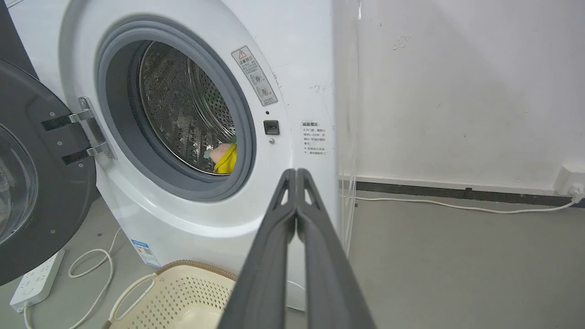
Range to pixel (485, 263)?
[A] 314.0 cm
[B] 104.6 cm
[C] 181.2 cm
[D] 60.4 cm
[D]
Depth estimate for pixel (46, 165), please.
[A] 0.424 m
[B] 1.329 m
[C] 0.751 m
[A]
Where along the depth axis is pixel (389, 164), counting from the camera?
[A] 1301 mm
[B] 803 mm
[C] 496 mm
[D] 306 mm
[B]
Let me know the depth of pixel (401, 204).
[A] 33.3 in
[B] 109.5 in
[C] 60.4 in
[A]
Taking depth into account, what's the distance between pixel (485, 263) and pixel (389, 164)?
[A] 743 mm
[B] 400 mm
[B]
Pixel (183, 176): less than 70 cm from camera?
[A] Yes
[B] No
[A]
